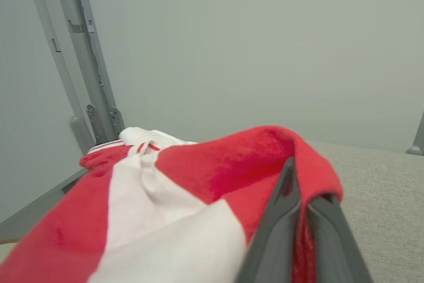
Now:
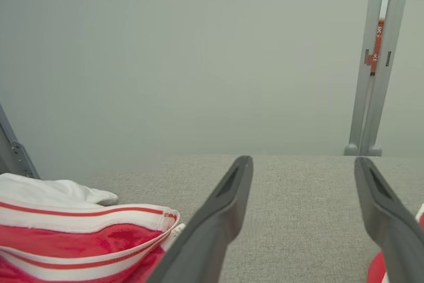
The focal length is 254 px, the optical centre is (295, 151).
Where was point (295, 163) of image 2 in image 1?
[375, 155]
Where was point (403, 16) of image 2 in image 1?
out of view
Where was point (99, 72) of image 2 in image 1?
[193, 55]
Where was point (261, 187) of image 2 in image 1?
[349, 172]
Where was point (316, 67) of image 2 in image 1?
[392, 67]
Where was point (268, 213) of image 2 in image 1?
[360, 194]
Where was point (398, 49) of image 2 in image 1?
out of view
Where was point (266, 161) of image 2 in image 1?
[348, 150]
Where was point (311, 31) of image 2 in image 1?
[393, 32]
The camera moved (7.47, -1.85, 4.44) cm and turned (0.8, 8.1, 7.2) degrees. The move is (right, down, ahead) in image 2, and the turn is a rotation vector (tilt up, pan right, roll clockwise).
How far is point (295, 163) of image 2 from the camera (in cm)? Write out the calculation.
Same point in image 1: (375, 155)
Lens distortion: small
With the camera's turn undone = (375, 155) rotated by (-0.8, -8.1, -7.2) degrees = (337, 151)
Disparity in x = 337 − 295 = 42 px
Pixels from centre = 337 − 295 = 42 px
Depth = (focal length × move right − pixels from centre × move ahead) ÷ disparity = (254 × 7.47 − 42 × 4.44) ÷ 42 = (1897.38 − 186.48) ÷ 42 = 1710.9 ÷ 42 = 40.7 cm
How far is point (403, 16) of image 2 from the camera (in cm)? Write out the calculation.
Same point in image 1: out of view, so can't triangulate
Estimated depth ≈ 57.1 cm
